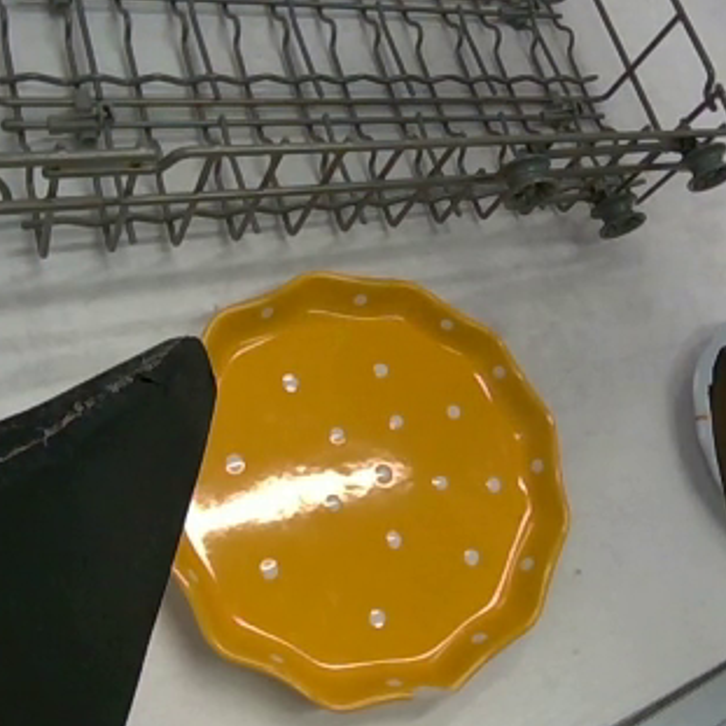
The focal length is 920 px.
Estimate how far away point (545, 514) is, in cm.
44.3
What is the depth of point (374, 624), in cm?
39.3
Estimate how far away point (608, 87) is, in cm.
63.9
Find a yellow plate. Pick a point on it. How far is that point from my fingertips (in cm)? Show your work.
Where the fingertips would meet: pixel (456, 364), depth ≈ 14.9 cm
Yellow plate: pixel (379, 519), depth ≈ 41.5 cm
Forward = object depth - fingertip depth = 41.5 - 14.9 = 26.6 cm
Right of the fingertips ≈ -4.4 cm
Down from the fingertips ≈ 10.1 cm
Straight-line distance = sqrt(forward^2 + right^2 + down^2) = sqrt(26.6^2 + (-4.4)^2 + 10.1^2) = 28.8 cm
